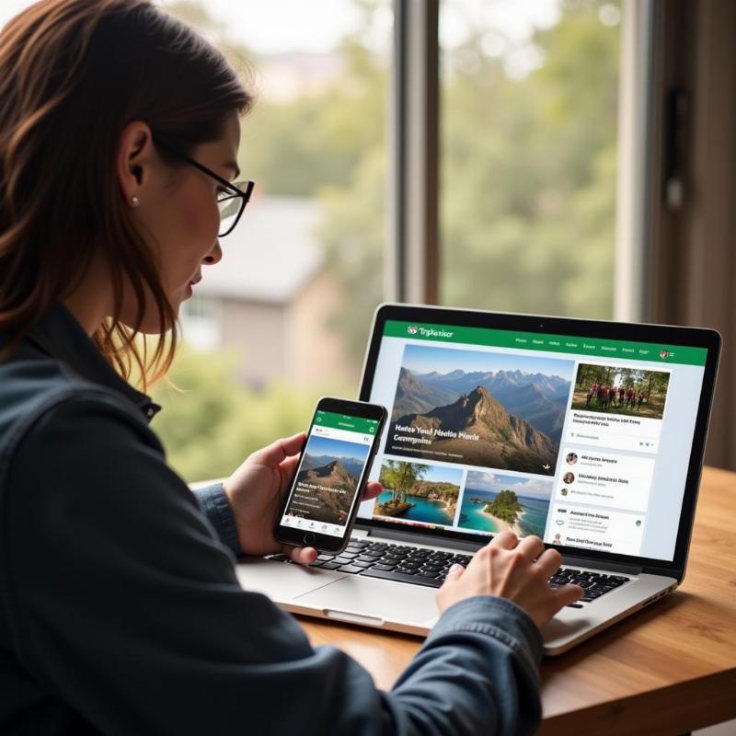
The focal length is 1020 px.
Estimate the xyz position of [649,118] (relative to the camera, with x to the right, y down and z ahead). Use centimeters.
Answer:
(75, -67, 272)

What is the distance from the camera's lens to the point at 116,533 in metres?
0.64

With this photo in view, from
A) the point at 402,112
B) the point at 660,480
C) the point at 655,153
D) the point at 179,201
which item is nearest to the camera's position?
the point at 179,201

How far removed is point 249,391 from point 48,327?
6.13 feet

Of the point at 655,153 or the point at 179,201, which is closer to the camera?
the point at 179,201

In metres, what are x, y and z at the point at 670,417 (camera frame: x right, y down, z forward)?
(0.33, 0.05, 1.13)

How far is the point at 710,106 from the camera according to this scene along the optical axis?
2699 mm

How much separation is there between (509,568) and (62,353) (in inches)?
16.9

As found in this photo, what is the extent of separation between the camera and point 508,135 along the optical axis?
2623 millimetres

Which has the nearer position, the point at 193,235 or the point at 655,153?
the point at 193,235

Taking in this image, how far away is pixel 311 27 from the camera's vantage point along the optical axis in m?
2.38

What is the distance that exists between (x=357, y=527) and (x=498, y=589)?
378 mm

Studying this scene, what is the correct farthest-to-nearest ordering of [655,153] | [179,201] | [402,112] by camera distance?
[655,153]
[402,112]
[179,201]

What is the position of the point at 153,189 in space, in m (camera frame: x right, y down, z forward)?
(-0.18, -0.15, 0.83)

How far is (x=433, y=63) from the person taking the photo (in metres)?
2.24

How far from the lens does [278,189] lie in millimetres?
2475

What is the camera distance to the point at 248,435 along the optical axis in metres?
2.51

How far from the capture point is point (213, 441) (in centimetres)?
248

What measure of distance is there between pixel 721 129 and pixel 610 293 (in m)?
0.53

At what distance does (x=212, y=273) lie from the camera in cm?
258

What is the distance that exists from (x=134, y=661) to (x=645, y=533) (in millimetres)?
646

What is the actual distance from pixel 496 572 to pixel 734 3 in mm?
2296

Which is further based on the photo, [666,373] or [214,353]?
[214,353]
